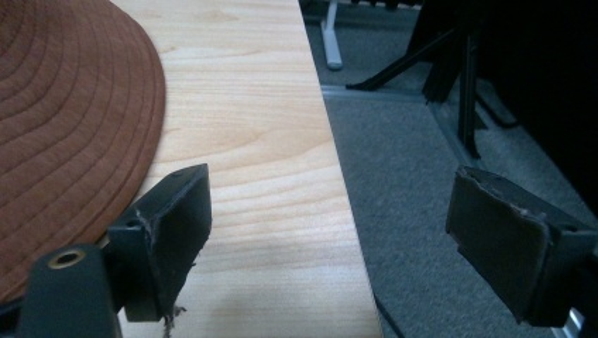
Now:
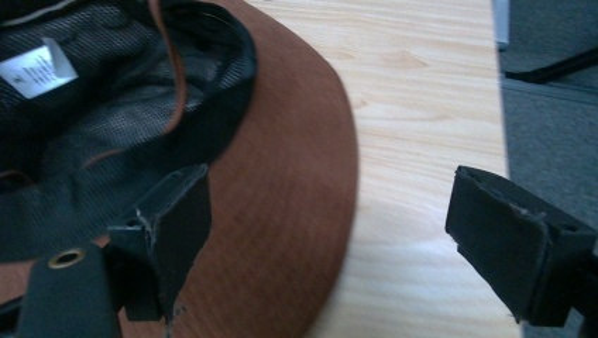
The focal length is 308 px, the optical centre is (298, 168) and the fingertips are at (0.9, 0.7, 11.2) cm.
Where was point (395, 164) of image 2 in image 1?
[208, 90]
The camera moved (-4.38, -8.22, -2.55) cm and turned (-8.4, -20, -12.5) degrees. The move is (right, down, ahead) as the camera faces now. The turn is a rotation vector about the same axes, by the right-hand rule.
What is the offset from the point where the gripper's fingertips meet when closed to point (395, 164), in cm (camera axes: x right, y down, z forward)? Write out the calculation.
Match in image 1: (208, 90)
Lens distortion: small
Without the rotation = (208, 90) rotated by (8.4, 20, 12.5) degrees = (340, 36)
Disparity in y = 36 - 164 = -128 px
Pixels from centre = 36 - 168 = -132 px
Depth = (focal length × move down - pixels from centre × move ahead) / disparity = (308 × (-8.22) - (-132) × (-2.55)) / (-128) = (-2531.76 - 336.6) / (-128) = -2868.36 / (-128) = 22.4 cm
Right of the camera = (x - centre x) × depth / focal length = (395 - 298) × 22.4 / 308 = 7.1 cm
Down from the camera = (y - centre y) × depth / focal length = (164 - 168) × 22.4 / 308 = -0.3 cm
From the fingertips = (right, down, depth) - fingertips = (7.1, -0.3, 22.4) - (0.9, 0.7, 11.2) = (6.2, -1.0, 11.2) cm
If I closed now, would that point be between the fingertips? no
